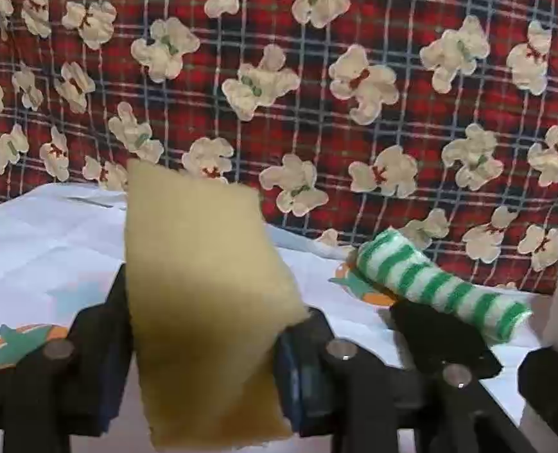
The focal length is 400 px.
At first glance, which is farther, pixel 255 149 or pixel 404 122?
pixel 255 149

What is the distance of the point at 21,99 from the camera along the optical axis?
17.93 inches

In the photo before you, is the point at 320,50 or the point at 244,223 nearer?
the point at 244,223

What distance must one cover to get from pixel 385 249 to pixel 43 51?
0.474m

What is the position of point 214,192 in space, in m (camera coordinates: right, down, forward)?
(-0.018, -0.010, 0.111)

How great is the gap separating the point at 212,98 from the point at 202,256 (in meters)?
0.332

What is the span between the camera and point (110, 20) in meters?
0.361

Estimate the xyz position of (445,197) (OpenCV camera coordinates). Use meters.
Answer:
(0.187, -0.026, 0.410)

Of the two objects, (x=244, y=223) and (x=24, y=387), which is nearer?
(x=24, y=387)

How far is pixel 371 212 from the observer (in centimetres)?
43.1

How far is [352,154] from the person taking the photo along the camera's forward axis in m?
0.398

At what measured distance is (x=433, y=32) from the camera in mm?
332

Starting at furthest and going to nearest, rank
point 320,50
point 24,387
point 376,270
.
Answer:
1. point 376,270
2. point 320,50
3. point 24,387

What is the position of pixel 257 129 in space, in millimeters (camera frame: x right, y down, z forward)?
(-21, -100, 398)

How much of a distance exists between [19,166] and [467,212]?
0.611m

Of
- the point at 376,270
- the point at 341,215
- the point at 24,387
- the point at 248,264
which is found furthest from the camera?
the point at 341,215

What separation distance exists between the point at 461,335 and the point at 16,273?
1.275ft

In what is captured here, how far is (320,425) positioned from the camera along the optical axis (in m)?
0.074

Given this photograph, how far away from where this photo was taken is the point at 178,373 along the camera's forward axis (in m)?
0.087

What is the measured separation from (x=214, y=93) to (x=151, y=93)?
7.3 cm

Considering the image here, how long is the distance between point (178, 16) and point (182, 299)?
36.3 cm

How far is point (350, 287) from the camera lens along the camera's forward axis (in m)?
0.402

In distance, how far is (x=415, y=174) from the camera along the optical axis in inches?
15.80
